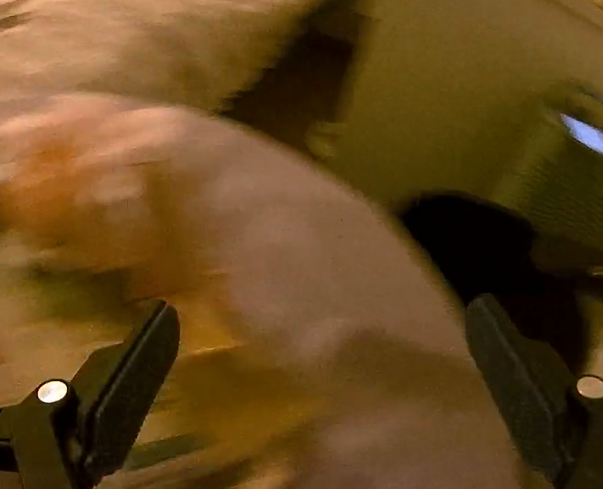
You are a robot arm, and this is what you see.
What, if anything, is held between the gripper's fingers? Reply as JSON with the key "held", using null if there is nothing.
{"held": null}
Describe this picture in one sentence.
A blurry, dimly lit indoor view past two dark gripper fingers shows a large pale surface with a curved edge, orange and yellowish patterning on its left side, and dark shapes beyond it.
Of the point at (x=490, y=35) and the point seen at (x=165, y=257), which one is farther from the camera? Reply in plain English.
Looking at the point seen at (x=165, y=257) and the point at (x=490, y=35), the one further back is the point at (x=490, y=35).
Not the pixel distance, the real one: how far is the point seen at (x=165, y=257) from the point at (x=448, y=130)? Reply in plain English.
Taking depth into account, the point seen at (x=165, y=257) and the point at (x=448, y=130) are 61.2 cm apart.
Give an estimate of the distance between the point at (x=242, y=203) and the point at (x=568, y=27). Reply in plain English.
The estimated distance from the point at (x=568, y=27) to the point at (x=242, y=203) is 59.8 cm.
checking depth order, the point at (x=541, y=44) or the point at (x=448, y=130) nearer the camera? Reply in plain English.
Of the point at (x=541, y=44) and the point at (x=448, y=130), the camera is closer to the point at (x=541, y=44).
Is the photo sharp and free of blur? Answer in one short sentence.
No, much of it is blurred.
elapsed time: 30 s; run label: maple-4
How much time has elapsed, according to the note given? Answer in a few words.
30 seconds
